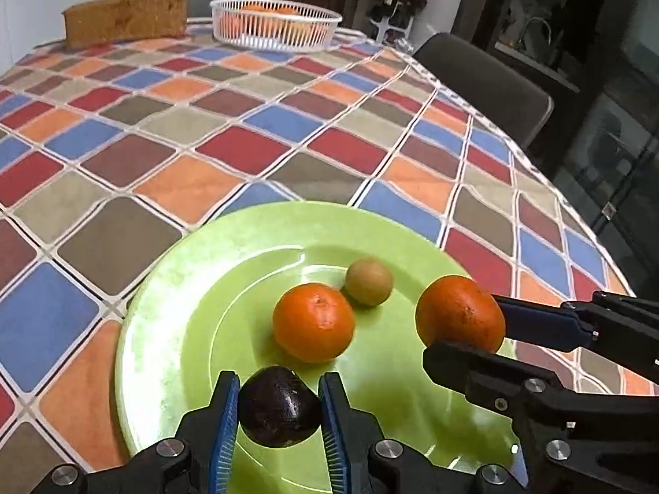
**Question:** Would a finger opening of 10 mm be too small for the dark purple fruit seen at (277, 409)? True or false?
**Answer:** True

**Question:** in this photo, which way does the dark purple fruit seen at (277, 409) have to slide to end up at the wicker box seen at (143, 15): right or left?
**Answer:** left

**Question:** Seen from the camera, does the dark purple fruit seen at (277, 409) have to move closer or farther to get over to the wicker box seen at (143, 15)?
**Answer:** farther

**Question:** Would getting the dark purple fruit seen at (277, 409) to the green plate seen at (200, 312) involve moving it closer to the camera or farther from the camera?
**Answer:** farther

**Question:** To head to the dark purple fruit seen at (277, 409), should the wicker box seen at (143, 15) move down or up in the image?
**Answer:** down

